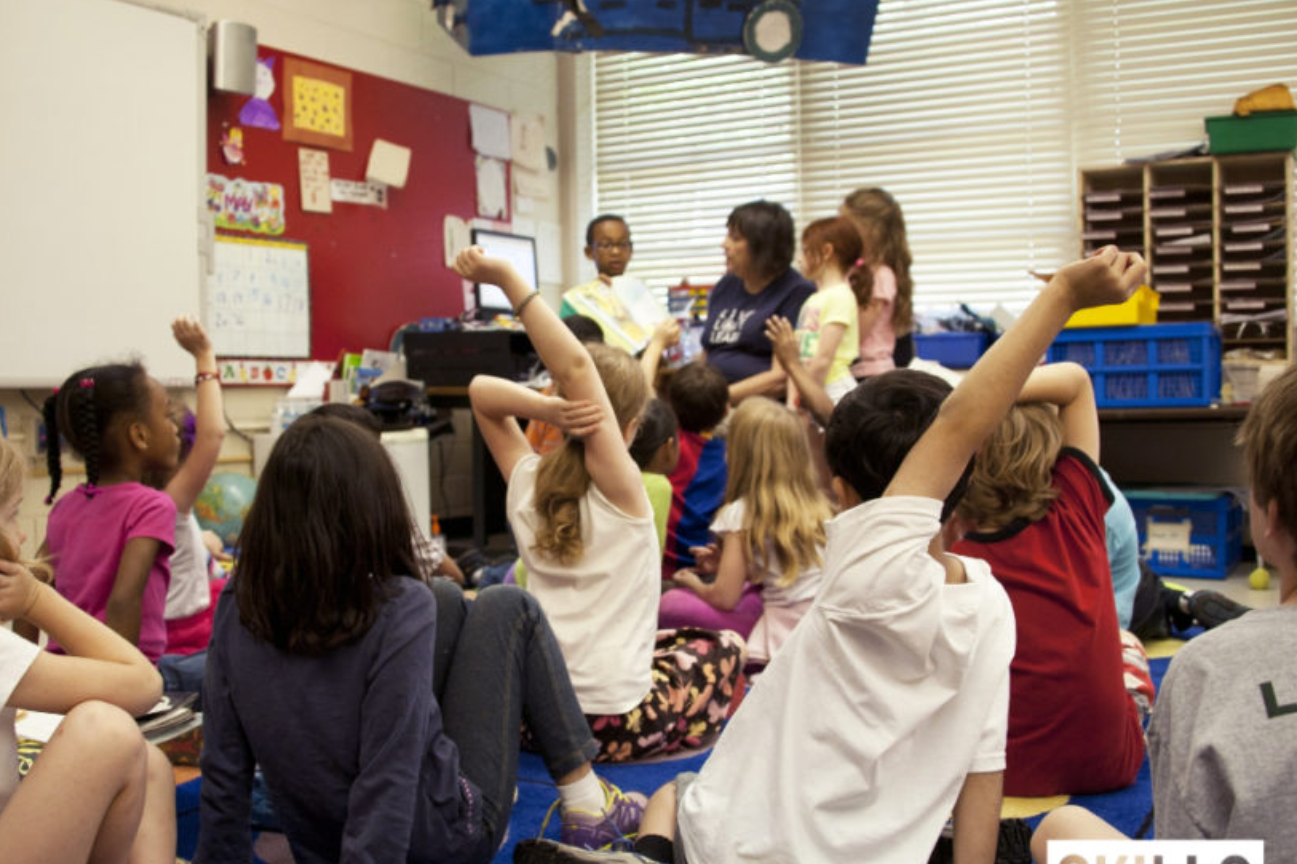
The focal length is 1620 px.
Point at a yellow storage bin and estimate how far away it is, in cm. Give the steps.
Location: (1118, 313)
Edge pixels: (1067, 324), (1160, 299)
Size in the image = √((1160 − 1067)² + (324 − 299)²) = 96 px
Real size ≈ 22.3 cm
Distance = focal length × real size / size in the image = 1620 × 22.3 / 96 = 376.3 cm
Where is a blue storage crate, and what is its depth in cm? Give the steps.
Location: (1147, 363)
Edge pixels: (1048, 353), (1219, 369)
Size in the image = √((1219 − 1048)² + (369 − 353)²) = 172 px
Real size ≈ 39.2 cm
Distance = focal length × real size / size in the image = 1620 × 39.2 / 172 = 369.2 cm
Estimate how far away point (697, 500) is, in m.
2.96
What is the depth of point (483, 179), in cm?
451.2
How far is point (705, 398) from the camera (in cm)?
296.6
